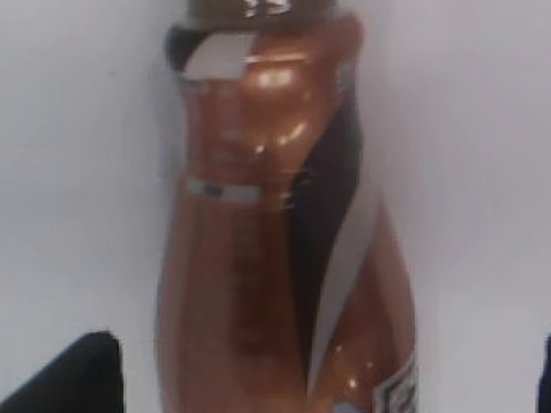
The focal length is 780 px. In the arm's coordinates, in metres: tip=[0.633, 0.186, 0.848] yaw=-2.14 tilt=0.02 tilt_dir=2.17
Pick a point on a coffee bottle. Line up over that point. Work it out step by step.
Coffee bottle: at (285, 350)
Where the gripper would land: (331, 305)
Error right in the picture ≈ -0.009 m
Error up in the picture ≈ -0.008 m
Picture right, in the arm's axes = (cos(yaw), sin(yaw)) = (cos(-2.14), sin(-2.14)) = (-0.539, -0.842)
Picture up, in the arm's axes = (-sin(yaw), cos(yaw)) = (0.842, -0.539)
Move = error right · picture right + error up · picture up = -0.009 · (-0.539, -0.842) + (-0.008) · (0.842, -0.539) = (-0.002, 0.012) m
Target = tip + move = (0.633, 0.186) + (-0.002, 0.012) = (0.631, 0.198) m
Length of the move = √((-0.002)² + 0.012²) = 0.012 m
Lined up already (within 0.02 m)? 0.012 < 0.02, so yes
